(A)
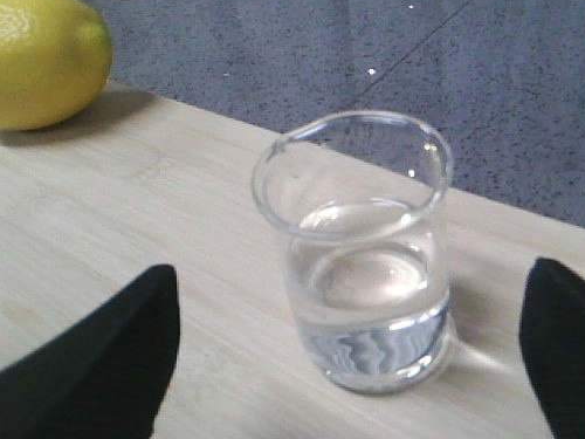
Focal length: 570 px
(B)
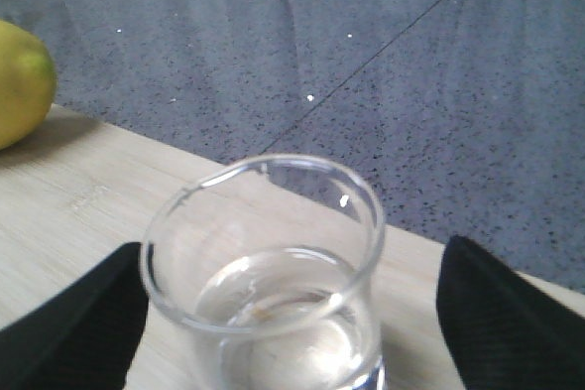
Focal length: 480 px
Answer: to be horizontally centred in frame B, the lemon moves right.
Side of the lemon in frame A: left.
